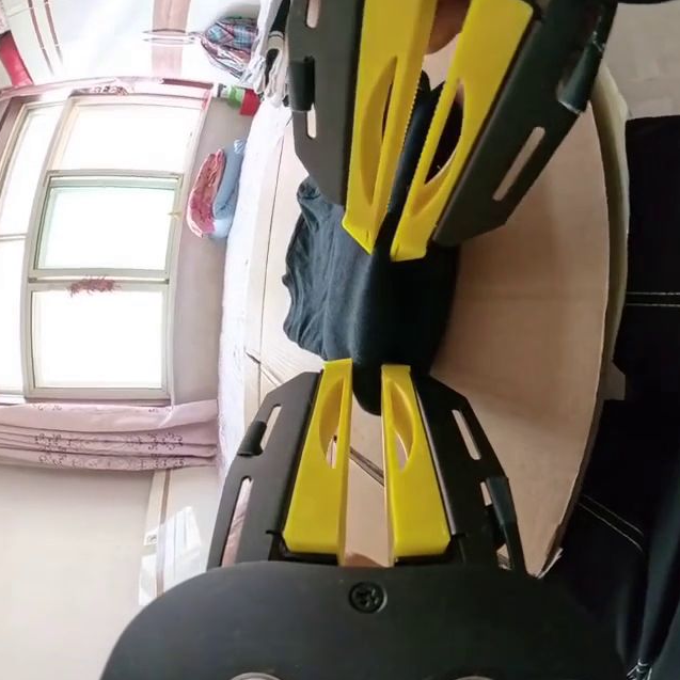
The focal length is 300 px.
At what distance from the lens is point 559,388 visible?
14.2 cm

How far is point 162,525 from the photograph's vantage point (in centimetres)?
189.0

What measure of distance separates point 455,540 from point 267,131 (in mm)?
1751

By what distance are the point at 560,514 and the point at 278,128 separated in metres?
1.36

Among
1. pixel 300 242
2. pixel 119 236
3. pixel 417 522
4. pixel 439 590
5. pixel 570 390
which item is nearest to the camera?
pixel 439 590

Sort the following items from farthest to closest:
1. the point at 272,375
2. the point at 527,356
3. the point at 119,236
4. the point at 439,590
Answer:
1. the point at 119,236
2. the point at 272,375
3. the point at 527,356
4. the point at 439,590

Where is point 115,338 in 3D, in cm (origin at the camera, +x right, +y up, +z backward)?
(-227.8, 5.2, -257.8)

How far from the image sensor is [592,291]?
0.411 ft

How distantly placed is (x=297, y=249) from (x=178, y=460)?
277.9 cm

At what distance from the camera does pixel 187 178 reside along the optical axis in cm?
268.5

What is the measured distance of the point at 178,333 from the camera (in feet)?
9.08

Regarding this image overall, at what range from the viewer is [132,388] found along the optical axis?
259.4cm

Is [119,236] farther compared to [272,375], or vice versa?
[119,236]

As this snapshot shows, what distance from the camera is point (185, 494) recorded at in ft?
7.35

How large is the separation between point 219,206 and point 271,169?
4.917ft

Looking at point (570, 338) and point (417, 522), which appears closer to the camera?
point (417, 522)

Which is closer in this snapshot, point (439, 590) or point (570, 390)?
point (439, 590)

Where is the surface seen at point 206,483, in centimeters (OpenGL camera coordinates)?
(-124.0, -127.8, -240.2)

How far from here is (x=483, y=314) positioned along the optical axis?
19.6cm

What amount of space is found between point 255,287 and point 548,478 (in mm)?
1037

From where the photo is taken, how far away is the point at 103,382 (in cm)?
249.8

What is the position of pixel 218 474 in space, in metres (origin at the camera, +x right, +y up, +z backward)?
(-1.149, -1.224, -2.493)

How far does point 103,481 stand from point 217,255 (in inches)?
98.40
